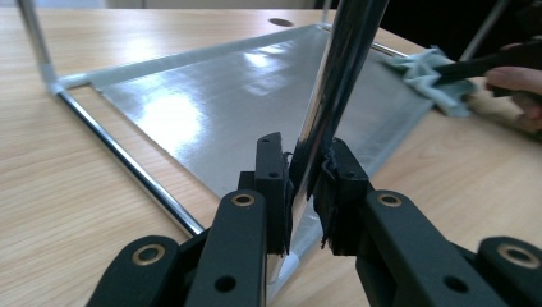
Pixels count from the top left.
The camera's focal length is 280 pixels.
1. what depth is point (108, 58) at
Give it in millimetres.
Depth: 320 millimetres.
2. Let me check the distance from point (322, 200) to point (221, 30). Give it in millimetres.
Best guess: 435 millimetres.
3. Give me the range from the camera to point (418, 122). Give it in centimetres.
32.4 centimetres or so.
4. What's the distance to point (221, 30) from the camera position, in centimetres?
Depth: 45.4 centimetres.
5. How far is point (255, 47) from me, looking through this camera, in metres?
I'd estimate 0.415 metres.
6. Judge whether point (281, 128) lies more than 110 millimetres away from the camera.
yes
